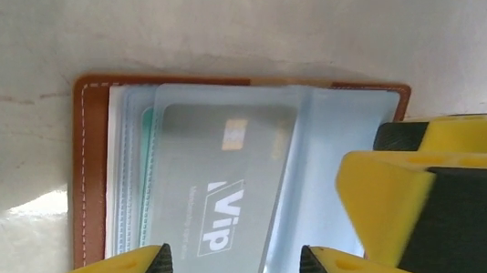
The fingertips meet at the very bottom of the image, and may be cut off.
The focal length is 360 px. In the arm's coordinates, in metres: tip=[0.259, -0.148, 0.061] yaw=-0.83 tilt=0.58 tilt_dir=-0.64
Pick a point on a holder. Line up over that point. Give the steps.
Holder: at (91, 165)
Where the gripper would land: (180, 204)
Error right in the picture: about -0.025 m
Error up in the picture: about 0.019 m
Picture right, in the arm's axes = (cos(yaw), sin(yaw)) = (cos(-0.83), sin(-0.83)) = (0.675, -0.738)
Picture up, in the arm's axes = (-sin(yaw), cos(yaw)) = (0.738, 0.675)
Move = error right * picture right + error up * picture up = -0.025 * (0.675, -0.738) + 0.019 * (0.738, 0.675) = (-0.003, 0.031) m
Target = tip + move = (0.259, -0.148) + (-0.003, 0.031) = (0.256, -0.117) m
Length of the move = sqrt((-0.003)^2 + 0.031^2) = 0.031 m
Lined up before the move (within 0.02 m)? 0.031 >= 0.02, so no
